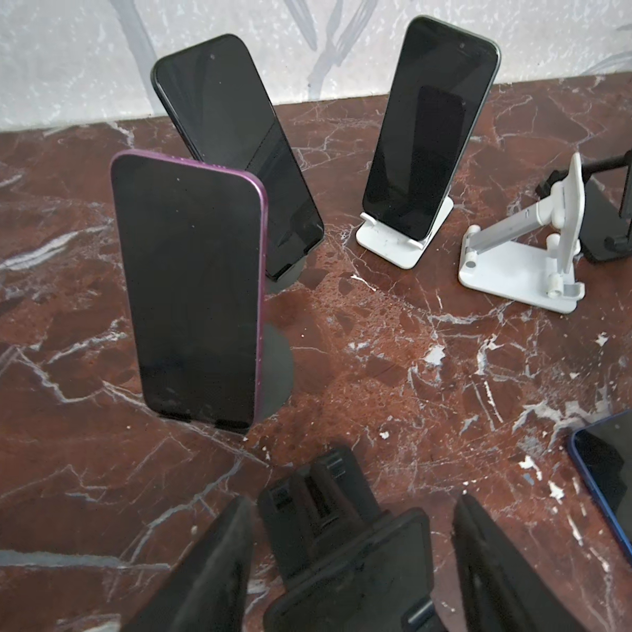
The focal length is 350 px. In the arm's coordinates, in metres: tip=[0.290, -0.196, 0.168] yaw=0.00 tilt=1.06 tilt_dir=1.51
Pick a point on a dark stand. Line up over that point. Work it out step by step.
Dark stand: at (617, 231)
Where the gripper would land: (330, 546)
Gap right in the picture ≈ 0.271 m
Gap up in the picture ≈ 0.244 m
Picture right, in the arm's axes = (cos(yaw), sin(yaw)) = (cos(0.00), sin(0.00)) = (1.000, 0.000)
Picture up, in the arm's axes = (-sin(yaw), cos(yaw)) = (0.000, 1.000)
Move = gap right × picture right + gap up × picture up = 0.271 × (1.000, 0.000) + 0.244 × (0.000, 1.000) = (0.271, 0.244) m
New position = tip + move = (0.290, -0.196) + (0.271, 0.244) = (0.561, 0.048) m
Distance to move = √(0.271² + 0.244²) = 0.365 m
Lined up before moving (within 0.02 m)? 0.365 ≥ 0.02, so no
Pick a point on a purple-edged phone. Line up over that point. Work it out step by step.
Purple-edged phone: at (193, 209)
Where the gripper would land: (330, 546)
Gap right in the picture ≈ -0.073 m
Gap up in the picture ≈ 0.118 m
Picture right, in the arm's axes = (cos(yaw), sin(yaw)) = (cos(0.00), sin(0.00)) = (1.000, 0.000)
Picture up, in the arm's axes = (-sin(yaw), cos(yaw)) = (0.000, 1.000)
Move = gap right × picture right + gap up × picture up = -0.073 × (1.000, 0.000) + 0.118 × (0.000, 1.000) = (-0.073, 0.118) m
New position = tip + move = (0.290, -0.196) + (-0.073, 0.118) = (0.217, -0.078) m
Distance to move = √((-0.073)² + 0.118²) = 0.139 m
Lined up before moving (within 0.02 m)? 0.139 ≥ 0.02, so no
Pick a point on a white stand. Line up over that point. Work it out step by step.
White stand: at (522, 273)
Where the gripper would land: (330, 546)
Gap right in the picture ≈ 0.178 m
Gap up in the picture ≈ 0.210 m
Picture right, in the arm's axes = (cos(yaw), sin(yaw)) = (cos(0.00), sin(0.00)) = (1.000, 0.000)
Picture up, in the arm's axes = (-sin(yaw), cos(yaw)) = (0.000, 1.000)
Move = gap right × picture right + gap up × picture up = 0.178 × (1.000, 0.000) + 0.210 × (0.000, 1.000) = (0.178, 0.210) m
New position = tip + move = (0.290, -0.196) + (0.178, 0.210) = (0.468, 0.014) m
Distance to move = √(0.178² + 0.210²) = 0.275 m
Lined up before moving (within 0.02 m)? 0.275 ≥ 0.02, so no
